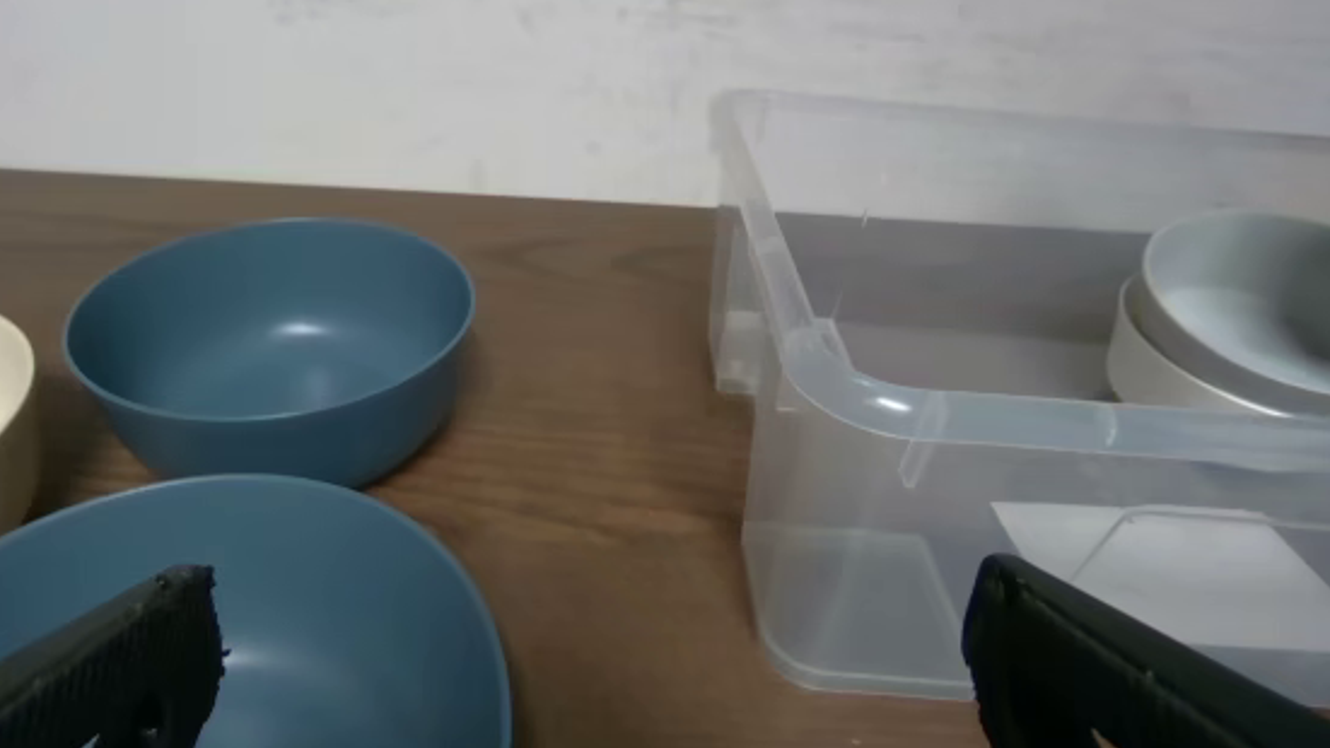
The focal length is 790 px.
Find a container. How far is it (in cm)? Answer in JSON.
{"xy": [935, 230], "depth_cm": 43.9}
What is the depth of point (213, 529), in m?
0.258
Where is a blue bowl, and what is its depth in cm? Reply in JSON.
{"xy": [264, 343], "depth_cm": 40.1}
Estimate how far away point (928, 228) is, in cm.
43.9
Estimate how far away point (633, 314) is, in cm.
46.7
